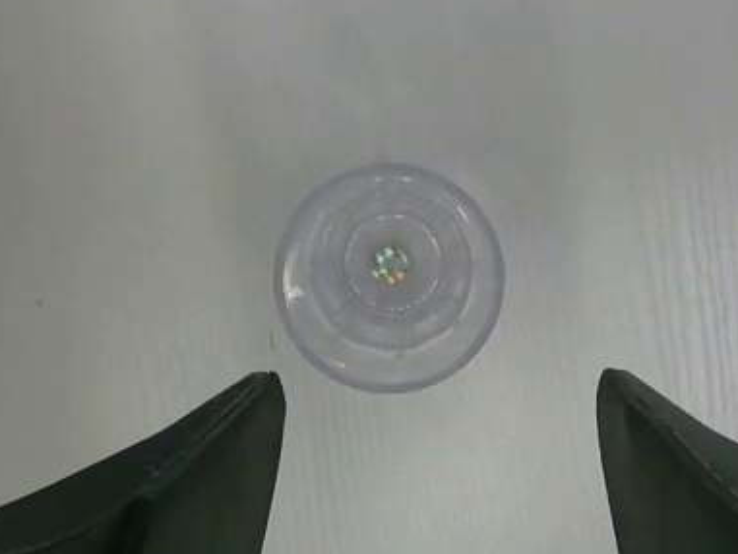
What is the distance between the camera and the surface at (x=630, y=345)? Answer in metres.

Approximately 0.279 m

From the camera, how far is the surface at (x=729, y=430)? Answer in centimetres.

Approximately 28.0 cm

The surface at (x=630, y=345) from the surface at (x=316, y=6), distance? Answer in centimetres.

Approximately 16.9 cm

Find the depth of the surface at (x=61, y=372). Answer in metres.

Approximately 0.291 m

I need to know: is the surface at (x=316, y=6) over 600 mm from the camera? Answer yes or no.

No

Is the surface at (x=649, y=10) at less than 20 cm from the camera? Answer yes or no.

No

